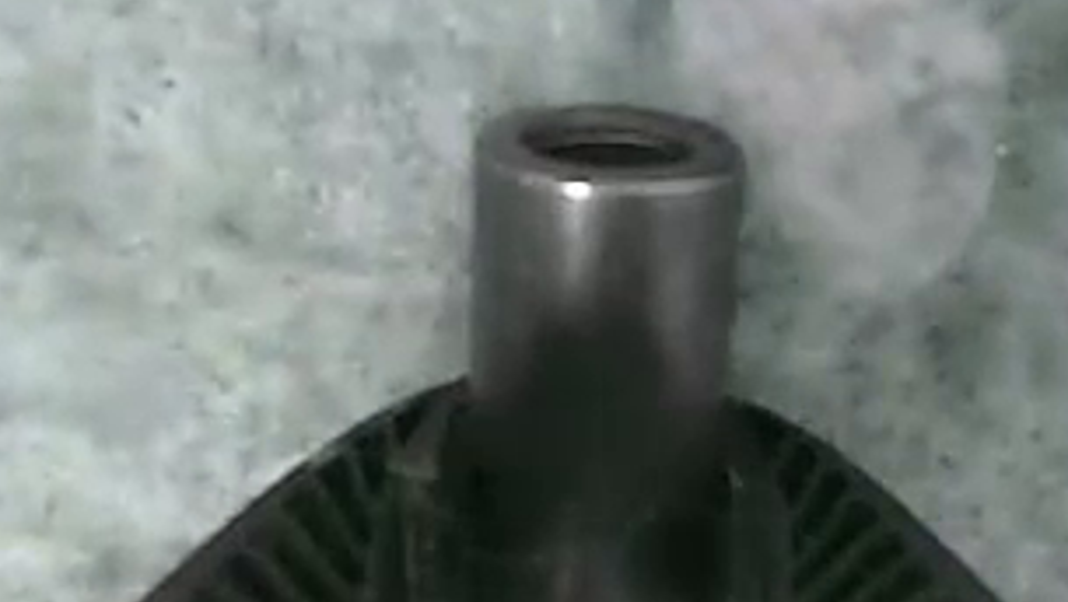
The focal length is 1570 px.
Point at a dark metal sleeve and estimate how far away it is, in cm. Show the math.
Position in the image: (607, 204)
Endpoints: (469, 370), (724, 381)
Apparent size = sqrt((724 - 469)**2 + (381 - 370)**2) = 255 px
Physical size ~ 1.8 cm
Depth = focal length * physical size / apparent size = 1570 * 1.8 / 255 = 11.1 cm
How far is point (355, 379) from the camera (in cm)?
13.1
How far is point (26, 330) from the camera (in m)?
0.13
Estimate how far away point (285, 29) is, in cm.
12.7
